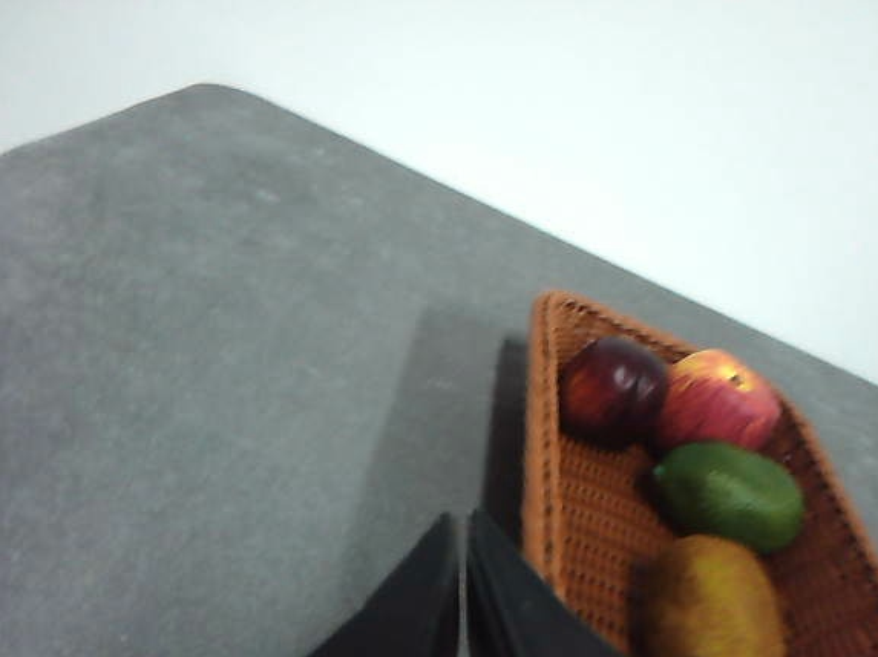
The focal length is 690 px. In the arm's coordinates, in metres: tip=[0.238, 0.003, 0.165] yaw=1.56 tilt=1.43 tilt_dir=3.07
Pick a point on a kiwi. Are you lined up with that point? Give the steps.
Kiwi: pixel (713, 616)
Going straight down, the gripper lands: below the image
Offset right in the image ≈ 0.142 m
Offset up in the image ≈ 0.100 m
Image right, in the arm's axes = (cos(yaw), sin(yaw)) = (cos(1.56), sin(1.56)) = (0.011, 1.000)
Image up, in the arm's axes = (-sin(yaw), cos(yaw)) = (-1.000, 0.011)
Move = offset right × image right + offset up × image up = 0.142 × (0.011, 1.000) + 0.100 × (-1.000, 0.011) = (-0.098, 0.143) m
Target = tip + move = (0.238, 0.003) + (-0.098, 0.143) = (0.140, 0.146) m
Distance to move = √((-0.098)² + 0.143²) = 0.173 m
Lined up (within 0.02 m)? 0.173 ≥ 0.02, so no
